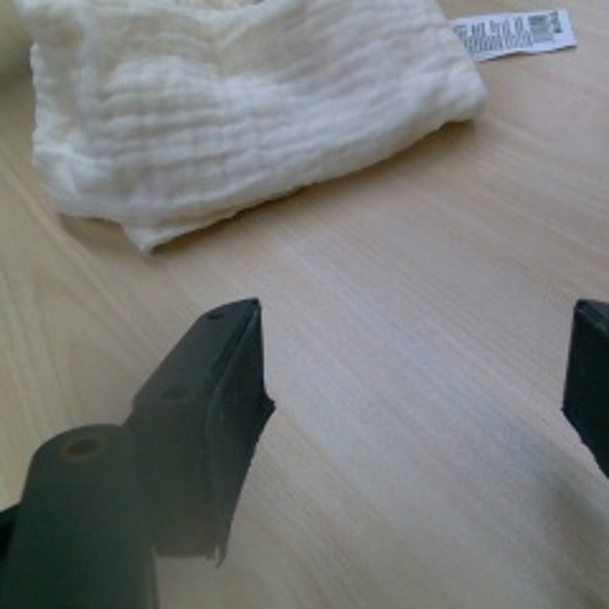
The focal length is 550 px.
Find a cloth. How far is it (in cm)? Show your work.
Pixel: (237, 102)
Opposite edges: (36, 126), (437, 126)
Apparent size = 437 − 36 = 401 px
Physical size ≈ 15.2 cm
Depth = focal length × physical size / apparent size = 550 × 15.2 / 401 = 20.8 cm
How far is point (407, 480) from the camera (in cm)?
13.1
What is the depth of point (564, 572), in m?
0.113
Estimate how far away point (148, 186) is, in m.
0.197
